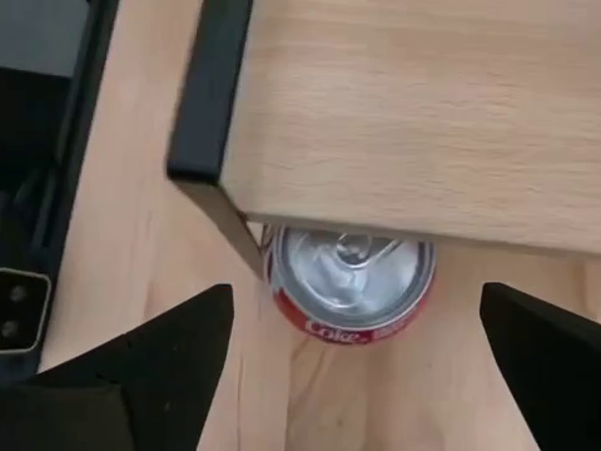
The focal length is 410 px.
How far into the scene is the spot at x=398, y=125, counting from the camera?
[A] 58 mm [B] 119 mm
[B]
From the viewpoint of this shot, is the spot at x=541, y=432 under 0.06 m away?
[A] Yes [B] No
[B]
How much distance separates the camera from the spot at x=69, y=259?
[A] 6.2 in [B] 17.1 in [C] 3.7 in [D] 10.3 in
[D]
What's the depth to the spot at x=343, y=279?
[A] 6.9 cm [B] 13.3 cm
[B]
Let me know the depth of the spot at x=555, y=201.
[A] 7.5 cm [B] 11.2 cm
[B]
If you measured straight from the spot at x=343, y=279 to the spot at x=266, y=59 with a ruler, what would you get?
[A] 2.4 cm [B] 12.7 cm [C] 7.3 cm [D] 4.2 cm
[C]
